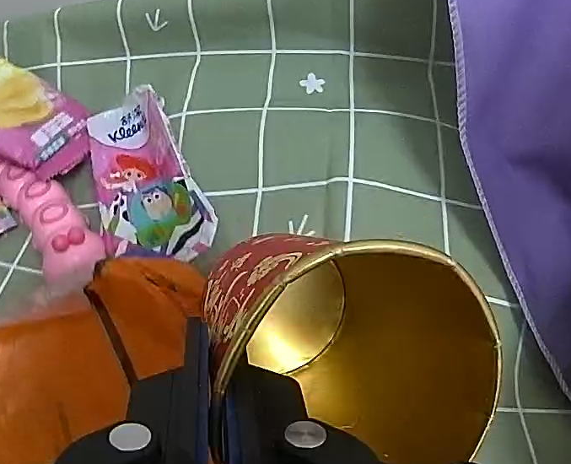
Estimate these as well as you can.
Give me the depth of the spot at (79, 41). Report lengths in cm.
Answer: 30.0 cm.
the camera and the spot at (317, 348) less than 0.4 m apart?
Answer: Yes.
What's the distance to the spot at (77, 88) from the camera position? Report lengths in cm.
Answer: 30.4 cm.
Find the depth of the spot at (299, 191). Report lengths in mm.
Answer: 250 mm.
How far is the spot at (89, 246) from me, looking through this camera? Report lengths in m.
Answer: 0.236 m.
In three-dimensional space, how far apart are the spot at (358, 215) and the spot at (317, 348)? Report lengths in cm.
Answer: 8.8 cm.
